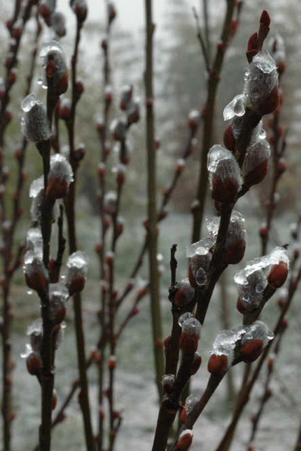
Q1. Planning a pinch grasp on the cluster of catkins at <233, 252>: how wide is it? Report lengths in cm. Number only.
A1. 2.2

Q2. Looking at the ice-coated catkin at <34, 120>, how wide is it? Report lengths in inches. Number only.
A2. 0.3

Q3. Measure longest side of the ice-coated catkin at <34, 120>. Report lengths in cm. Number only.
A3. 1.4

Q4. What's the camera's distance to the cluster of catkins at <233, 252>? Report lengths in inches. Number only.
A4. 6.9

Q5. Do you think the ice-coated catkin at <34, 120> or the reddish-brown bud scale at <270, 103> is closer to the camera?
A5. reddish-brown bud scale

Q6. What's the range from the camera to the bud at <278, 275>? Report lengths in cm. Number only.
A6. 17.9

